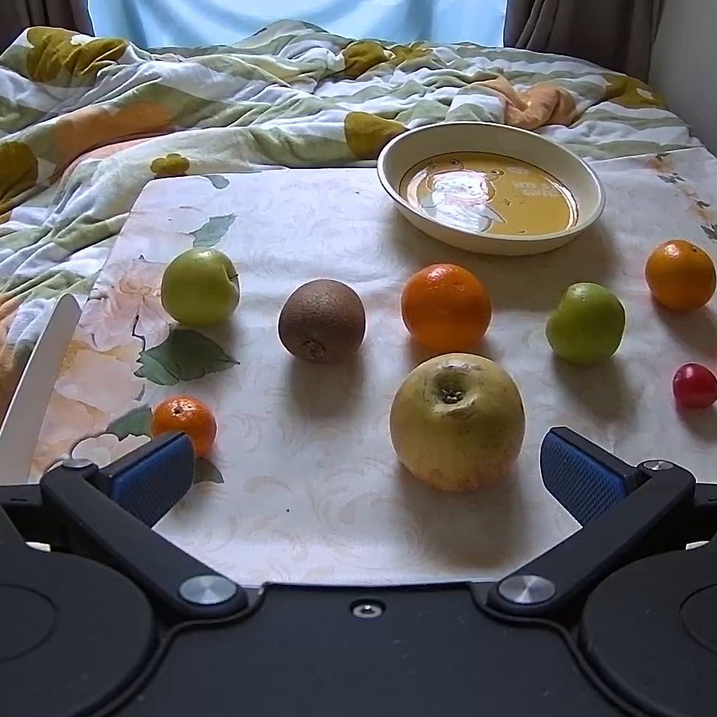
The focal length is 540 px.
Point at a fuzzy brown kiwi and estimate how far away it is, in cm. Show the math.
Pixel: (322, 320)
Edges: (278, 322), (366, 322)
Size in pixels = 366 - 278 = 88 px
Actual size ≈ 5.4 cm
Depth = focal length * actual size / size in pixels = 540 * 5.4 / 88 = 33.1 cm
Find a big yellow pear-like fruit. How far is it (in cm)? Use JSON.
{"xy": [458, 422], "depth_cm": 24.5}
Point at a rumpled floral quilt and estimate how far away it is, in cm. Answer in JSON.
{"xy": [114, 146], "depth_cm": 86.1}
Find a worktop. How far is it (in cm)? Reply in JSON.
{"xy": [338, 502], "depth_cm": 27.2}
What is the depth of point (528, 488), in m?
0.275
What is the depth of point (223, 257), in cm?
35.1
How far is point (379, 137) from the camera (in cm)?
86.3
